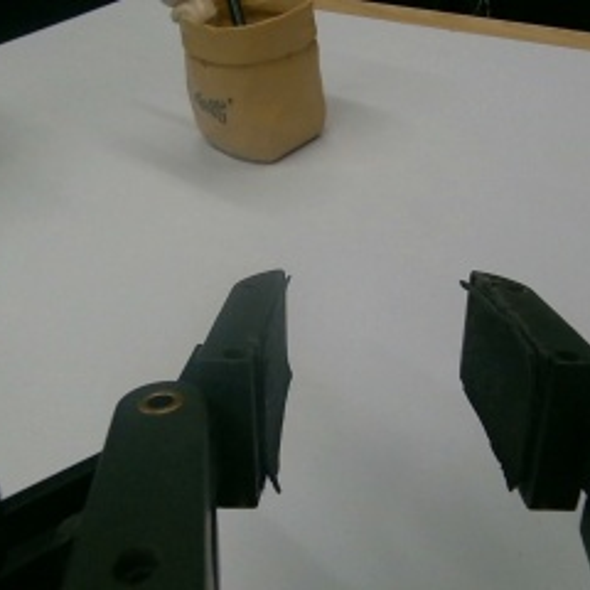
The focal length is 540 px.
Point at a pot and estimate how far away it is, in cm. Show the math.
Position in the image: (256, 84)
Edges: (188, 87), (320, 72)
Apparent size = √((320 − 188)² + (87 − 72)²) = 133 px
Physical size ≈ 7.5 cm
Distance from the camera = focal length × physical size ÷ apparent size = 540 × 7.5 ÷ 133 = 30.5 cm
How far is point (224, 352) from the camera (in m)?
0.076
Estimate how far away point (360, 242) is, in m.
0.252
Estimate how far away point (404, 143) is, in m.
0.315
